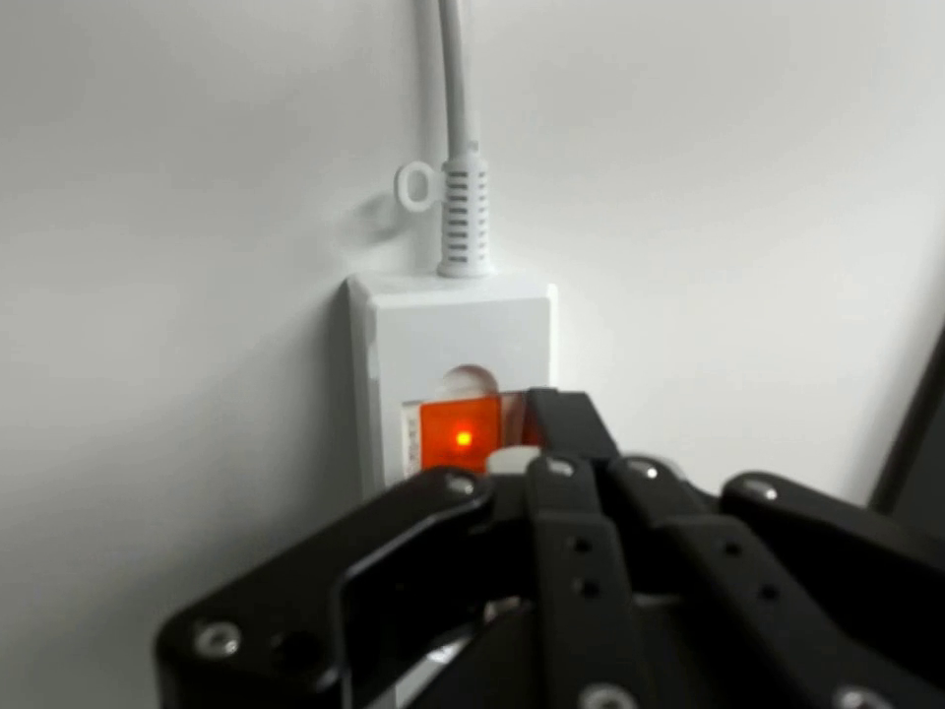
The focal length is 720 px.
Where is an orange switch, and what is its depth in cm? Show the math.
Location: (460, 424)
Opposite edges: (422, 436), (501, 434)
Apparent span = √((501 - 422)² + (436 - 434)²) = 79 px
Real span ≈ 2.1 cm
Depth = focal length · real span / apparent span = 720 · 2.1 / 79 = 19.1 cm
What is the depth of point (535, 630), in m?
0.09
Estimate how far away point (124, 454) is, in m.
0.20
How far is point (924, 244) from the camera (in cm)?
24.3
